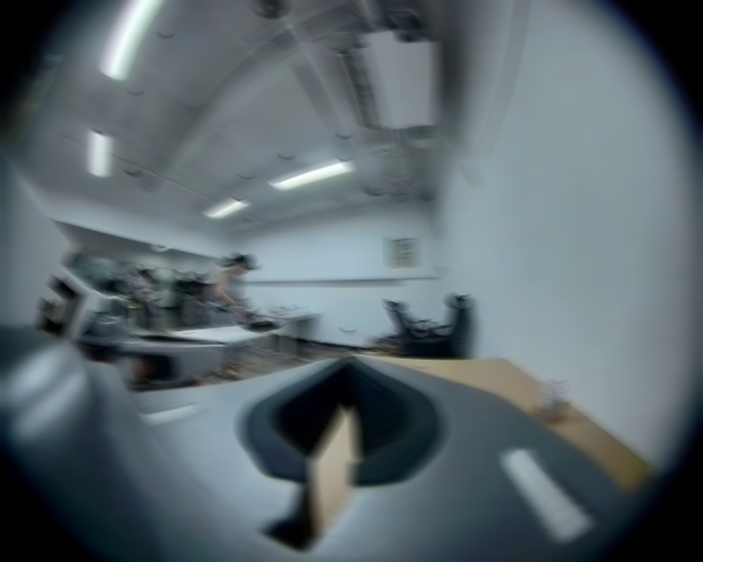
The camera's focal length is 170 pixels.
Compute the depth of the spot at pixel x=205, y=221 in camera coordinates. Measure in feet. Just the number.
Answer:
12.4
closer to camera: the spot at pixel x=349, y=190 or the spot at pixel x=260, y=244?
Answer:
spot at pixel x=349, y=190
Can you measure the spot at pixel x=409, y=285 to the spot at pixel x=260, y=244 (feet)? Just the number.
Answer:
13.1
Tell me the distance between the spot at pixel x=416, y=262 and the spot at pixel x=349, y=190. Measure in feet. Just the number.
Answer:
6.3
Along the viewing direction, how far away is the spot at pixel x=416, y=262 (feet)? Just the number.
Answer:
9.5
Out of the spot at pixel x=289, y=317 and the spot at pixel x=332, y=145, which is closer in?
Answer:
spot at pixel x=332, y=145
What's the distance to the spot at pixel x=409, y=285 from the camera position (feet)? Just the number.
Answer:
9.6
